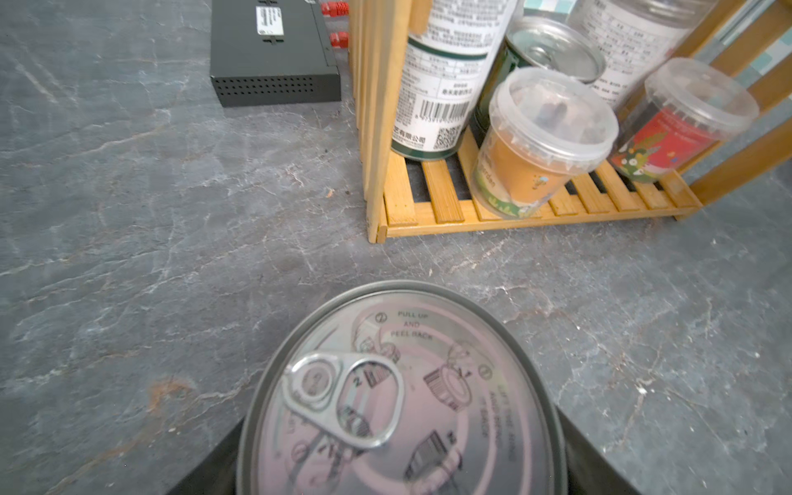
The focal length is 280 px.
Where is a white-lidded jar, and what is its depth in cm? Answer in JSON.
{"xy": [543, 110], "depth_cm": 15.5}
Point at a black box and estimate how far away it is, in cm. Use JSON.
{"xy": [273, 57], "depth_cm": 23.1}
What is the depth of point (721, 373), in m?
0.189
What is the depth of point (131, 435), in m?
0.125
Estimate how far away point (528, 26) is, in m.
0.202
